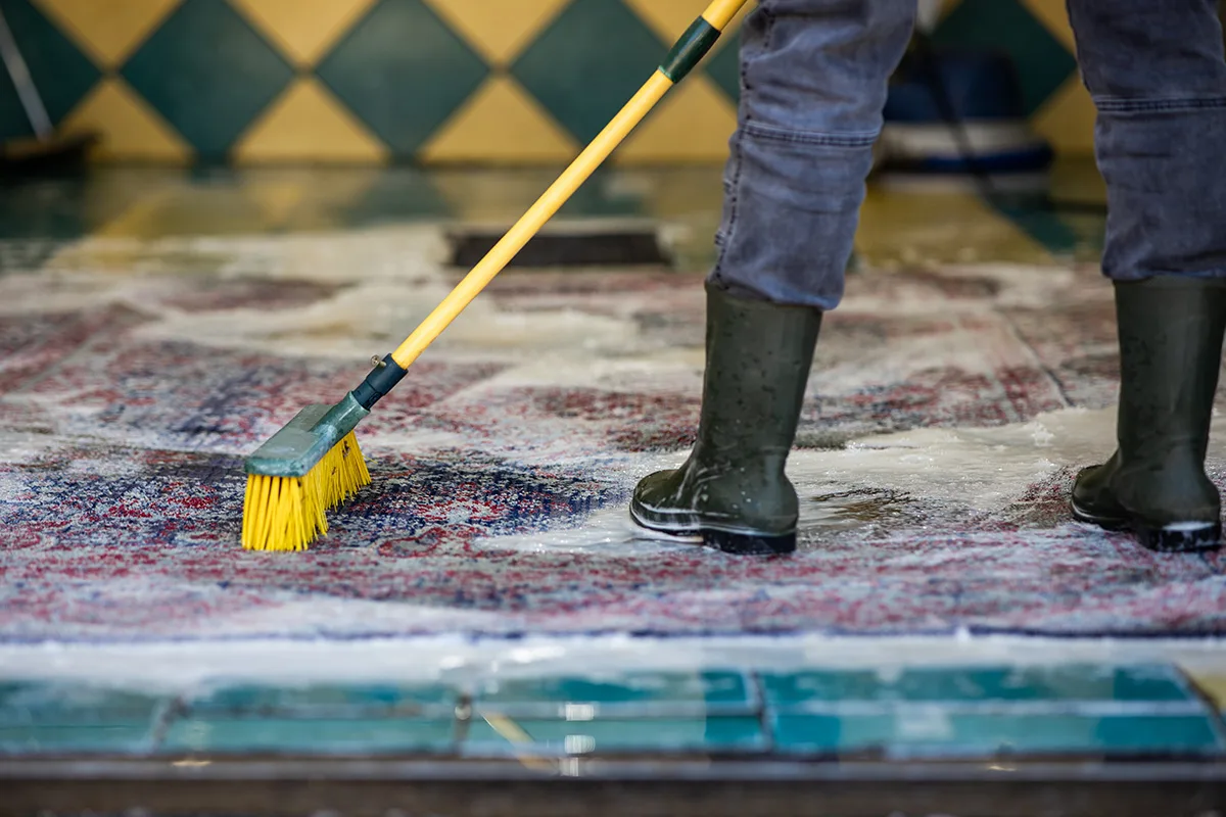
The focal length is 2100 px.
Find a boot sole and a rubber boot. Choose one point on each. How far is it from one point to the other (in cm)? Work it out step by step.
Boot sole: at (725, 539), depth ~ 249.6 cm
Rubber boot: at (741, 431), depth ~ 248.3 cm
Gap in the image plane ~ 13.0 cm
Depth gap = 249.6 - 248.3 = 1.3 cm
Straight-line distance = sqrt(gap in the image plane**2 + depth gap**2) = sqrt(13.0**2 + 1.3**2) = 13.1 cm
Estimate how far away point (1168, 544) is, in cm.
246.3
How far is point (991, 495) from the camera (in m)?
2.669
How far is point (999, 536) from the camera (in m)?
2.522
